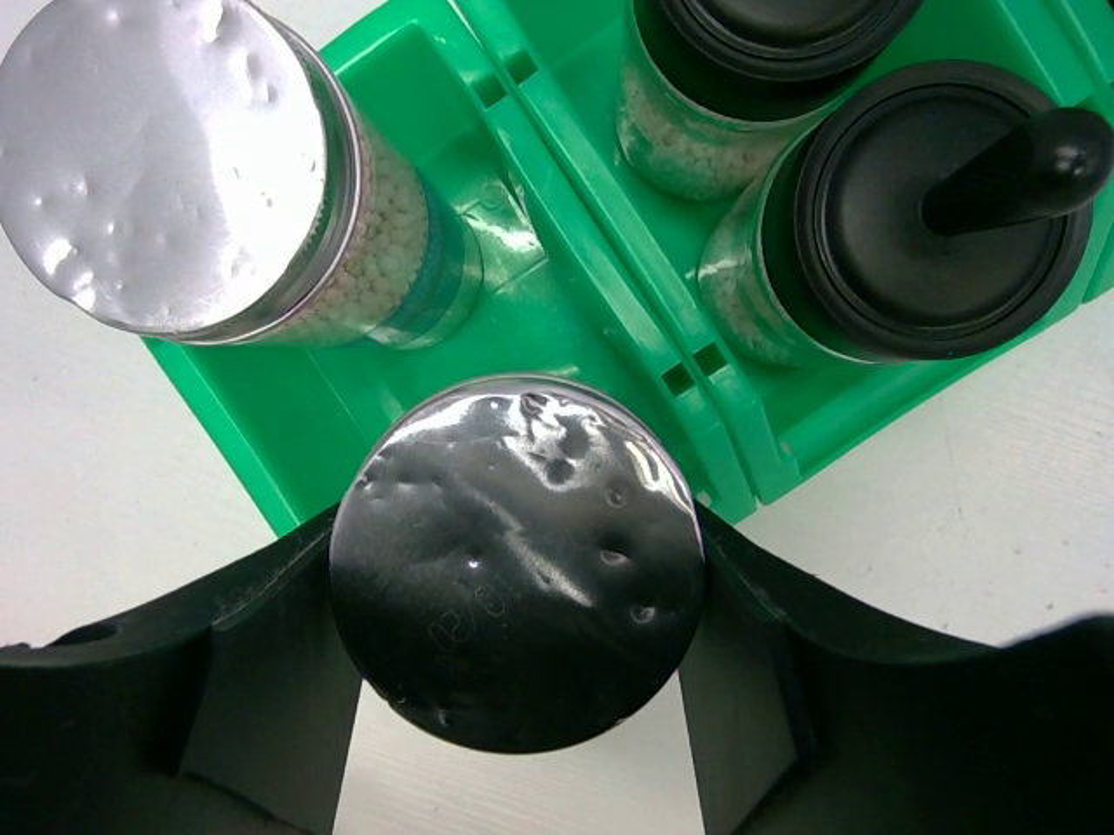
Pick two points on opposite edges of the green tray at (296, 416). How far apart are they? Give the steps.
Real span ≈ 11.7 cm
Edges: (244, 483), (601, 234)
Span in pixels = √((601 − 244)² + (483 − 234)²) = 435 px
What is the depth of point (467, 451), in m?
0.10
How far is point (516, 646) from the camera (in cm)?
10.4
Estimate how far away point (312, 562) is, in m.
0.10
